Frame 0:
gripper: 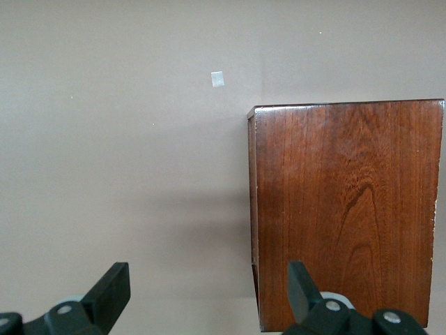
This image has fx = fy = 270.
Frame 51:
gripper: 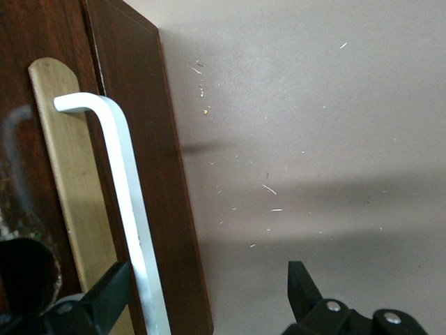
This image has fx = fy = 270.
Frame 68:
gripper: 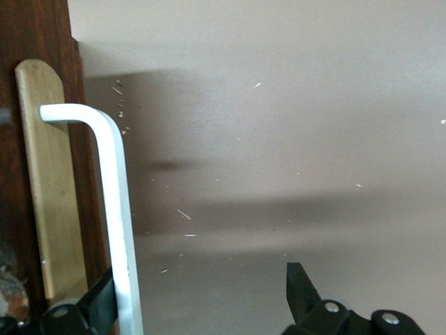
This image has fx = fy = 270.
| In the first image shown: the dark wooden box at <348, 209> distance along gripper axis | 22.1 cm |
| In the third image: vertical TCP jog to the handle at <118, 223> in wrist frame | up by 4.0 cm |
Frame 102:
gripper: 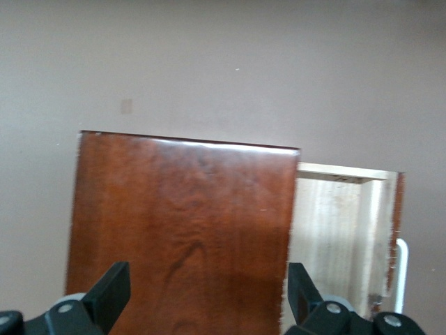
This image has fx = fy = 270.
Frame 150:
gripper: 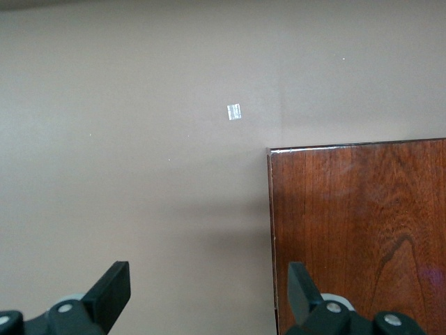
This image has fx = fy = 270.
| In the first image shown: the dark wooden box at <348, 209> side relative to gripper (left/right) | right |
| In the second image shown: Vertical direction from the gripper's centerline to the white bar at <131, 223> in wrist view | up |
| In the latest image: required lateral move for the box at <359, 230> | right |
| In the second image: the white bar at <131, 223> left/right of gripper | left |
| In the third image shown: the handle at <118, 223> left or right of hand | left |
